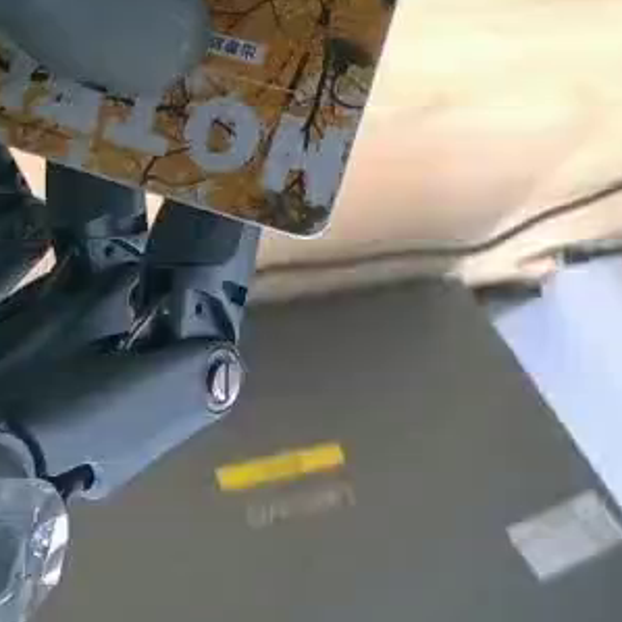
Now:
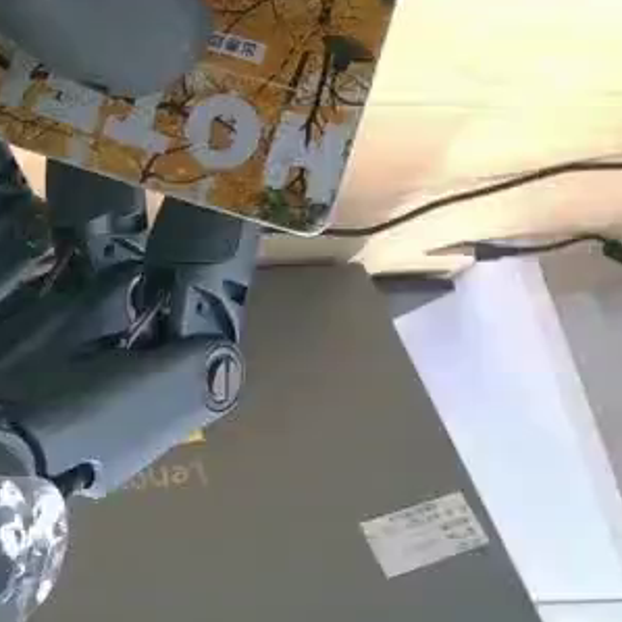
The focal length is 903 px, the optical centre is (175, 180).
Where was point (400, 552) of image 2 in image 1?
[547, 553]
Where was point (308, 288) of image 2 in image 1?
[410, 304]
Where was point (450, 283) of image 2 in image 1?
[538, 289]
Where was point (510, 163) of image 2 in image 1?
[609, 173]
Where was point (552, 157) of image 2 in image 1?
out of view
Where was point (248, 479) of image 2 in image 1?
[393, 495]
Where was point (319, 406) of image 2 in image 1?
[446, 419]
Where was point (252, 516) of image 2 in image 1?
[403, 531]
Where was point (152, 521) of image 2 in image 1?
[312, 543]
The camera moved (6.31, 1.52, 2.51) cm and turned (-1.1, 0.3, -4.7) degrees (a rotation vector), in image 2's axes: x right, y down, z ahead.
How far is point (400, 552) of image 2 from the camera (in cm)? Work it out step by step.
In image 1: (547, 553)
Lens distortion: small
Corrected for the turn = (547, 553) rotated by (1.1, -0.3, 4.7) degrees = (508, 561)
Parallax in x = 508 - 400 = 108 px
Pixels from centre = 508 - 175 = 333 px
Depth = (focal length · move right - pixels from centre · move ahead) / parallax = (903 · 6.31 - 333 · 2.51) / 108 = (5697.93 - 835.83) / 108 = 4862.1 / 108 = 45.0 cm
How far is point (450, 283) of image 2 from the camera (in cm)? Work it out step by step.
In image 1: (538, 289)
Lens distortion: small
Corrected for the turn = (538, 289) rotated by (1.1, -0.3, 4.7) degrees = (522, 300)
Parallax in x = 522 - 450 = 72 px
Pixels from centre = 522 - 175 = 347 px
Depth = (focal length · move right - pixels from centre · move ahead) / parallax = (903 · 6.31 - 347 · 2.51) / 72 = (5697.93 - 870.97) / 72 = 4826.96 / 72 = 67.0 cm
